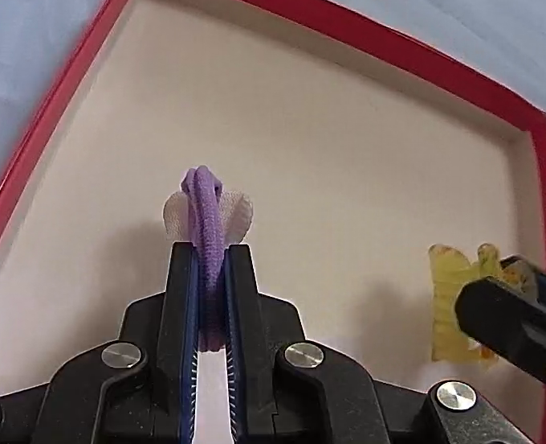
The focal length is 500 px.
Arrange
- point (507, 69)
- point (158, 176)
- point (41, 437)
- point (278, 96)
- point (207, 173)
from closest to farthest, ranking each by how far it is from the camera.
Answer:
point (41, 437), point (207, 173), point (158, 176), point (278, 96), point (507, 69)

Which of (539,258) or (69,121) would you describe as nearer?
(69,121)

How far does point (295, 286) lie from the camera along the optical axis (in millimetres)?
171

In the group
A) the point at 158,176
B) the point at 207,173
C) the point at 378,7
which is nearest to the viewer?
the point at 207,173

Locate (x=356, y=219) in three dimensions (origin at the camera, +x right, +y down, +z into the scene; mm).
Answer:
(32, 0, 190)

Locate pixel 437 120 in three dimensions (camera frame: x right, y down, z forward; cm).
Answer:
(8.0, -4.6, 22.6)

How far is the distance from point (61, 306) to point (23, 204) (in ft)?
0.116

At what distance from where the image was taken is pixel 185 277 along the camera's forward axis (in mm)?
109

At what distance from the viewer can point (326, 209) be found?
187mm

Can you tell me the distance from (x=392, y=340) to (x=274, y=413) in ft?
0.356

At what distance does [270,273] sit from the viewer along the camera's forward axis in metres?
0.170

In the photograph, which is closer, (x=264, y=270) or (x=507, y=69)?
(x=264, y=270)

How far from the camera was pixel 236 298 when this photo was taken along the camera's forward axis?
0.104 metres

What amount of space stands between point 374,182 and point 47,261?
12.8cm

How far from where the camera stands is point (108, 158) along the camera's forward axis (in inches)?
6.40

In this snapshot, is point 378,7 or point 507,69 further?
point 507,69

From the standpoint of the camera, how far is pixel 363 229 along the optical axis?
19.0 cm

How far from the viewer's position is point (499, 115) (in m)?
0.229

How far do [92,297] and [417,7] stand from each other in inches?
8.88

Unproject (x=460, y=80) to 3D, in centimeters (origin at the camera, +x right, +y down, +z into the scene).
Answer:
(9.1, -6.4, 21.8)

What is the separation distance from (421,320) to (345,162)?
70 mm

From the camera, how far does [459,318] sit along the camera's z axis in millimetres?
146

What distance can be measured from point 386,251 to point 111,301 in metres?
0.104
